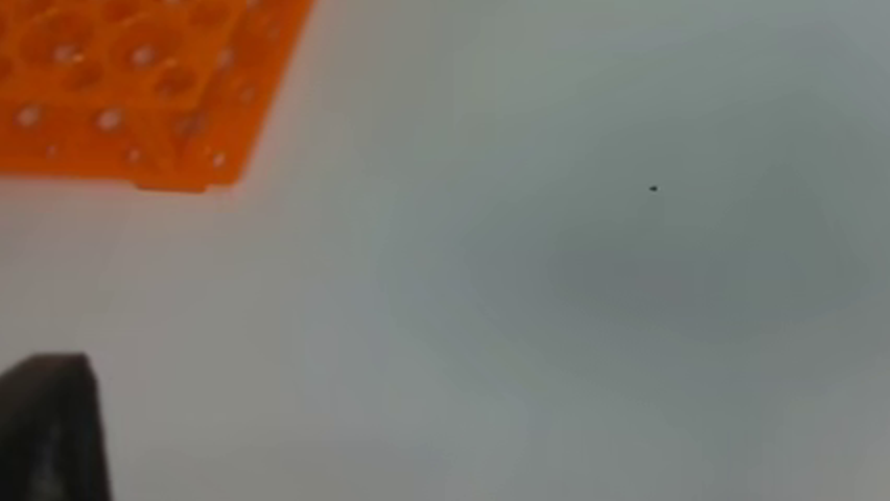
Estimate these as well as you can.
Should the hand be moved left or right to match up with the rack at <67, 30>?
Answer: Left.
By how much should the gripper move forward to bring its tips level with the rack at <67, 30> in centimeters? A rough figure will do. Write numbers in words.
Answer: Thirty-seven centimetres.
